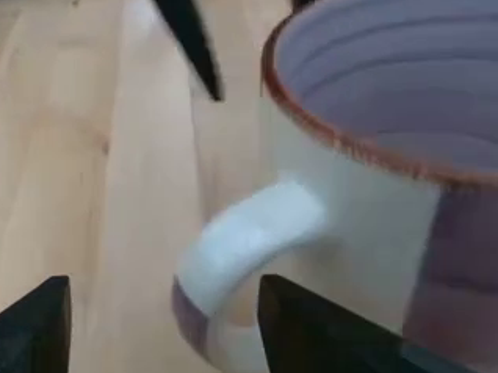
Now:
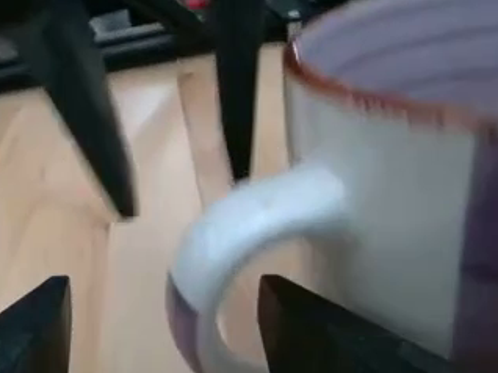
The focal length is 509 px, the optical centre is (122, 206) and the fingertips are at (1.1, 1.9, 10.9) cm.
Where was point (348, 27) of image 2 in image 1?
[310, 24]
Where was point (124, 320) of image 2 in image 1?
[120, 242]
